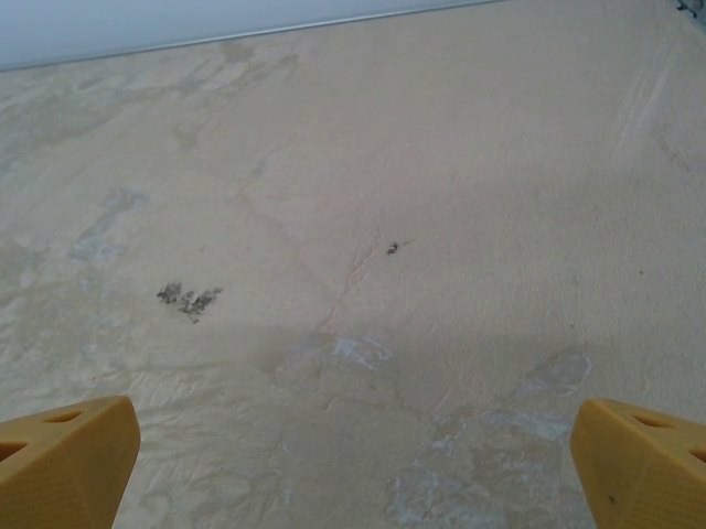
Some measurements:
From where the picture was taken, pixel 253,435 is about 16.1 cm away.
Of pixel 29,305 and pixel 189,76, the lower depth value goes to pixel 29,305.
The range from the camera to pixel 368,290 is 19.5 cm.
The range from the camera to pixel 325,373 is 17.3 cm.
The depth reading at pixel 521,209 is 21.3 cm.
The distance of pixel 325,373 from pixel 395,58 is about 24.6 cm.
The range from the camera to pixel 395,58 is 31.9 cm.
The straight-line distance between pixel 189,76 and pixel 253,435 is 29.3 cm.
